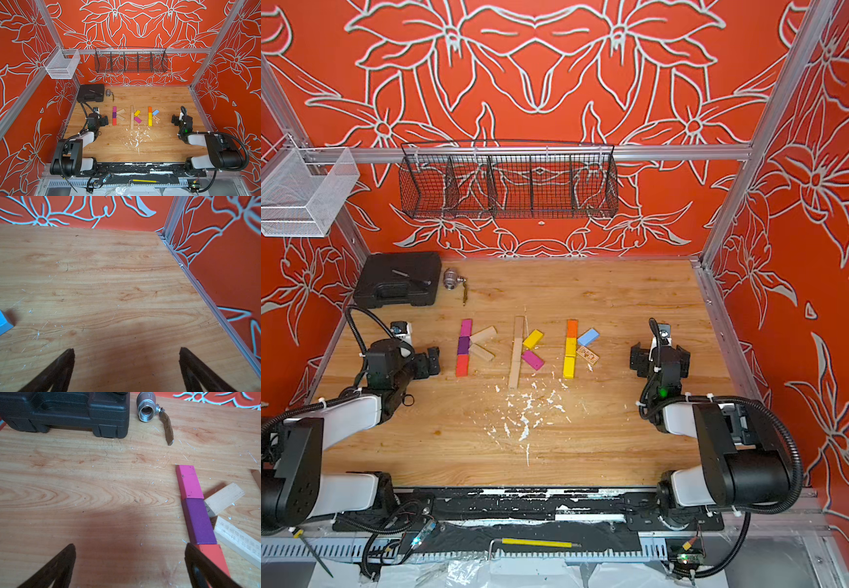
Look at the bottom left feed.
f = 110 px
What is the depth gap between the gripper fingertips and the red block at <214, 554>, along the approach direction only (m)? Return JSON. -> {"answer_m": 0.022}
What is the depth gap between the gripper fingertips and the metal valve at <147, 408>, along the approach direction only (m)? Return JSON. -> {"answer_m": 0.249}
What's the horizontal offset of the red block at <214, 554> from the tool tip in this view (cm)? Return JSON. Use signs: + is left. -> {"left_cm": -10.2}
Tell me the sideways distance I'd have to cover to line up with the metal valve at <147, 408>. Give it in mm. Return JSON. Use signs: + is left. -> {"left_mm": -41}
